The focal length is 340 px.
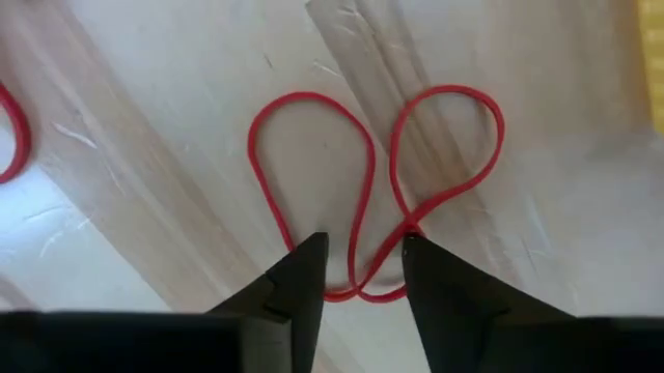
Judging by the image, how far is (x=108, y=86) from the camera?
0.288 ft

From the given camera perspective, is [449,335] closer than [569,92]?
Yes

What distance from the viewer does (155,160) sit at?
0.095 meters

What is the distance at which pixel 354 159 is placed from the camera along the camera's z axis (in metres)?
0.097

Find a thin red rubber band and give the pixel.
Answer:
(272,109)

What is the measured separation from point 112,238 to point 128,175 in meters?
0.022

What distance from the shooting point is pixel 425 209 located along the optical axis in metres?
0.102

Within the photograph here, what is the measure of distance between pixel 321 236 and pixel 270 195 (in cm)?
1.9

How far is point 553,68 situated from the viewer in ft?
0.297

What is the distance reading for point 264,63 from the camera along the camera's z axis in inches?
3.45

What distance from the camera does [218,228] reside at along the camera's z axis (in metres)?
0.102

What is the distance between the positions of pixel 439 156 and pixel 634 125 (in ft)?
0.188

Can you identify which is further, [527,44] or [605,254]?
[605,254]

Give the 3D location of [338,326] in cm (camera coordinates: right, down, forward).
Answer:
(0.2, 4.8, 11.6)

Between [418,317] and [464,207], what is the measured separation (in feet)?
0.119

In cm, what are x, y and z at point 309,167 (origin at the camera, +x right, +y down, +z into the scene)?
(-0.7, -0.6, 9.7)

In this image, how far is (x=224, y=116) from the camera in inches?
3.60
